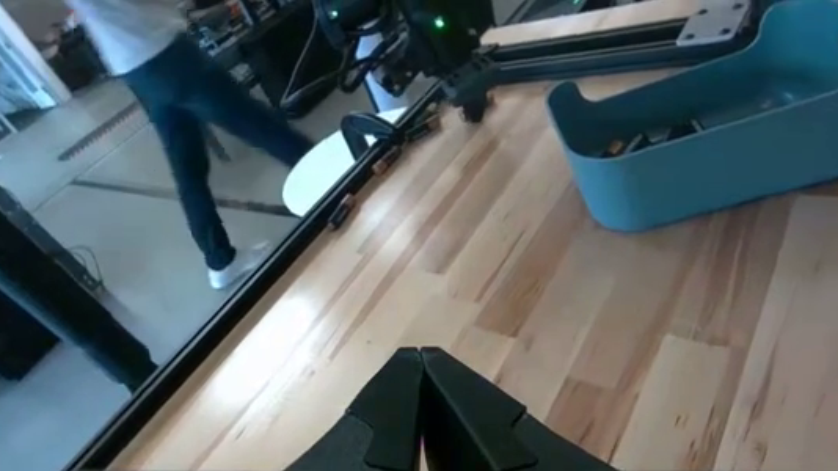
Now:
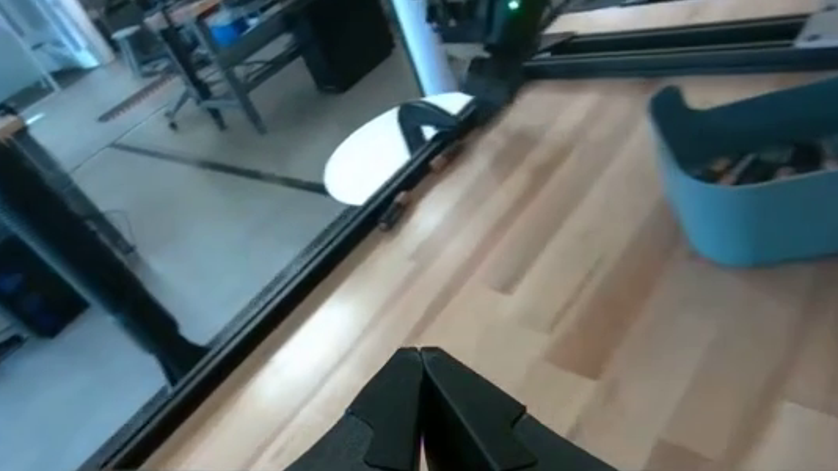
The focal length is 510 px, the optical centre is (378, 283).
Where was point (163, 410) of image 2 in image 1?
[131, 408]
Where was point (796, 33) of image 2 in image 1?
[678, 34]
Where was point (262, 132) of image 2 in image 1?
[225, 160]
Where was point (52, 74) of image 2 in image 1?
[8, 116]
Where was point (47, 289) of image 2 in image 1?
[13, 330]
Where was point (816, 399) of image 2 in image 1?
[689, 330]
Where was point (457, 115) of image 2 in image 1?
[395, 123]
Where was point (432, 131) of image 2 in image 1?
[373, 138]
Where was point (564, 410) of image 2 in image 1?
[490, 365]
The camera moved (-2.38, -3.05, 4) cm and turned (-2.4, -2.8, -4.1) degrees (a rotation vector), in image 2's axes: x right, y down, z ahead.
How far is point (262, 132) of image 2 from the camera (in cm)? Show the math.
Same point in image 1: (225, 160)
Lens distortion: small
Corrected for the turn = (225, 160) rotated by (2.4, 2.8, 4.1) degrees = (260, 129)
Parallax in y = 129 - 132 = -3 px, too small to triangulate
Depth ~ 345.1 cm
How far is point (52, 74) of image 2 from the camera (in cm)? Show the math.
Same point in image 1: (8, 116)
Lens distortion: small
Corrected for the turn = (8, 116) rotated by (2.4, 2.8, 4.1) degrees = (53, 73)
Parallax in x = 53 - 52 = 1 px, too small to triangulate
Depth ~ 502.5 cm
